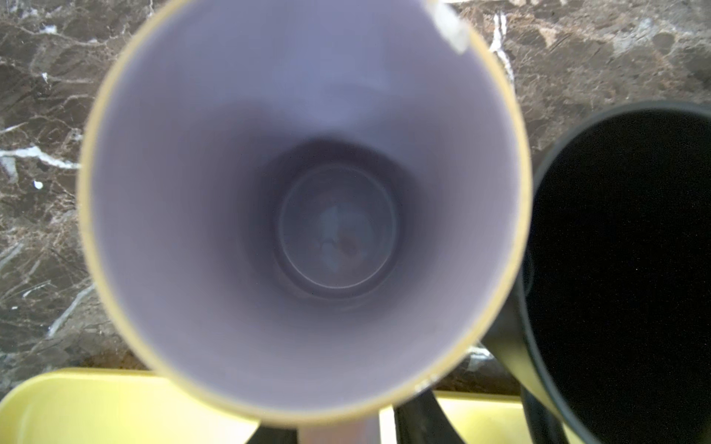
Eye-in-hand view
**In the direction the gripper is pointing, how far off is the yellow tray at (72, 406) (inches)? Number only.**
0.9

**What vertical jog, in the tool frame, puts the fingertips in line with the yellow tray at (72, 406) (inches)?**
down by 2.6

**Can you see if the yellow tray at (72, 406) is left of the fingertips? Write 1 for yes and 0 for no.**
1

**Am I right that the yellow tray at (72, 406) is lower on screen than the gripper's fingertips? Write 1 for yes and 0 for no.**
1

